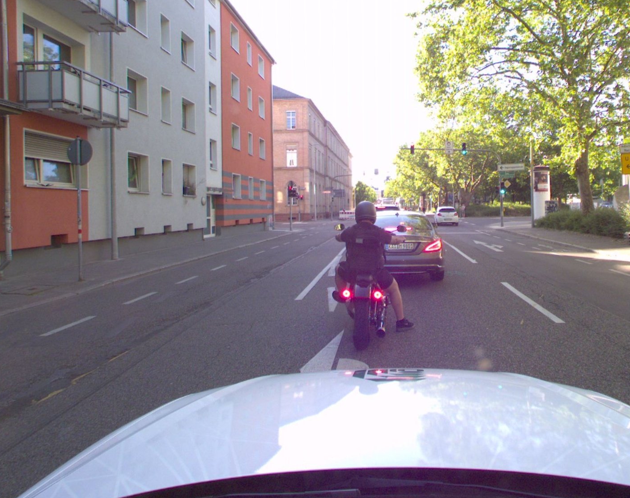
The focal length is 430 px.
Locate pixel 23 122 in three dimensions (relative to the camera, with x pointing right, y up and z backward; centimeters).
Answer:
(-666, 299, -1110)

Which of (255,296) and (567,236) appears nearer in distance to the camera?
(255,296)

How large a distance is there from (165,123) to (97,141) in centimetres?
414

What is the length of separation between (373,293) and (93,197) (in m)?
11.5

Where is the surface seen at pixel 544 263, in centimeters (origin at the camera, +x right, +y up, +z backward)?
(599, -39, -1057)

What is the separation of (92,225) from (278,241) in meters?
9.66

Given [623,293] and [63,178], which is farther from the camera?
[63,178]

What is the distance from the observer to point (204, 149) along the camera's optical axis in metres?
20.9

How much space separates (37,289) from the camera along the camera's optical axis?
9963mm

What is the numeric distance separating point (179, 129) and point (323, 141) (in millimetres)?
42829

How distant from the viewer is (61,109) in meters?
10.9

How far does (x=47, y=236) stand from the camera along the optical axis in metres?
12.0

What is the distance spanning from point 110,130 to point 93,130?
69 cm

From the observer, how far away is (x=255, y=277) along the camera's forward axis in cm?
1032

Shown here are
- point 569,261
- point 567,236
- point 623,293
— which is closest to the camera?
point 623,293

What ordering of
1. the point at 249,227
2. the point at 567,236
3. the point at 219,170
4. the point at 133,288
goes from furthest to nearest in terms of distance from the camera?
1. the point at 249,227
2. the point at 219,170
3. the point at 567,236
4. the point at 133,288

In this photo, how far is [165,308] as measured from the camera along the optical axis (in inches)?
302

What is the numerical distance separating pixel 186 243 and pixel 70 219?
702cm

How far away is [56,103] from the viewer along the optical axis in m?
10.7

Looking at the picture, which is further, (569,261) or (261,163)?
(261,163)

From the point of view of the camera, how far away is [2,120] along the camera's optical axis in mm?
10575

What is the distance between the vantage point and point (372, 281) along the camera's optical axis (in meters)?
4.91

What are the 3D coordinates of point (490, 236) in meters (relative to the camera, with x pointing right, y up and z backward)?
(8.59, 0.55, -20.10)
